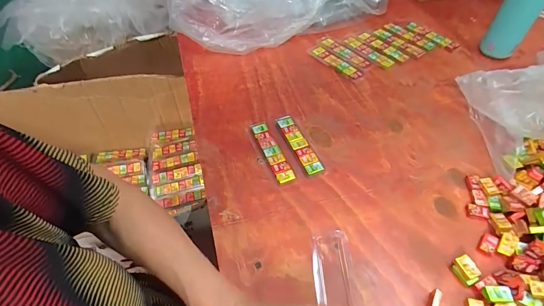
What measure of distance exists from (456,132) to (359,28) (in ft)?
1.159

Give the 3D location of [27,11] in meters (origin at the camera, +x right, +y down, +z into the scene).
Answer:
(-0.939, -0.542, 1.231)

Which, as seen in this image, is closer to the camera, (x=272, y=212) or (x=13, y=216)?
(x=13, y=216)

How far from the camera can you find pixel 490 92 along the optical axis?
462mm

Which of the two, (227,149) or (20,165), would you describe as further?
(227,149)

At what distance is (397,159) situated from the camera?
1.602 feet

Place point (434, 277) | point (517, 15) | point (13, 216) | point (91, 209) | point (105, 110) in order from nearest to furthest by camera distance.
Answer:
point (13, 216), point (91, 209), point (434, 277), point (517, 15), point (105, 110)

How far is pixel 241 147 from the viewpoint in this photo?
1.669ft

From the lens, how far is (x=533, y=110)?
46.9cm

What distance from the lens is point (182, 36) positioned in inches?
27.01

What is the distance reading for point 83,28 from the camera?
1375 millimetres

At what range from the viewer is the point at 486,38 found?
0.648m

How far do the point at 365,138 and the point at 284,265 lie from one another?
9.74 inches

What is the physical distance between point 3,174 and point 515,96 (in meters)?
0.593

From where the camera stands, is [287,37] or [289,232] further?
[287,37]

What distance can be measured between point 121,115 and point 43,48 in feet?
3.042

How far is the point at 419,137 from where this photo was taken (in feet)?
1.700

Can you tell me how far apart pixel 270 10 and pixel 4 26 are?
1334 mm

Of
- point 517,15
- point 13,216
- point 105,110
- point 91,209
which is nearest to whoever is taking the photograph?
point 13,216

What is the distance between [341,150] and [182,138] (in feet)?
1.576

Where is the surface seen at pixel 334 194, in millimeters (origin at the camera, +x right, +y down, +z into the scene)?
(88, 59, 451)

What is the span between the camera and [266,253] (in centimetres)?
40.0

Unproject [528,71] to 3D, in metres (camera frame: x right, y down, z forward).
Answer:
(0.371, -0.118, 0.465)
